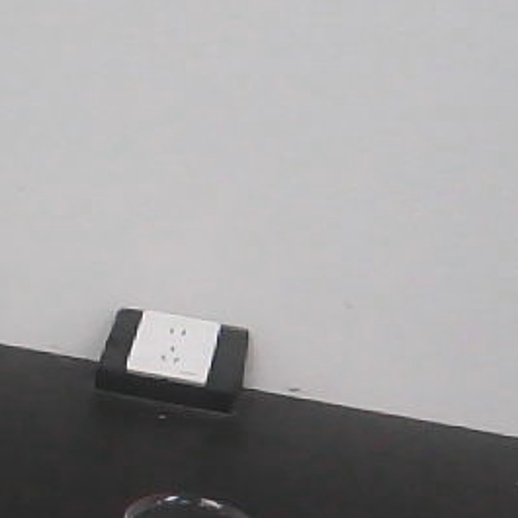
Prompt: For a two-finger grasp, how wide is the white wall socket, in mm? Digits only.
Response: 83

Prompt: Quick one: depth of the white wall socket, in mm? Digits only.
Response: 996

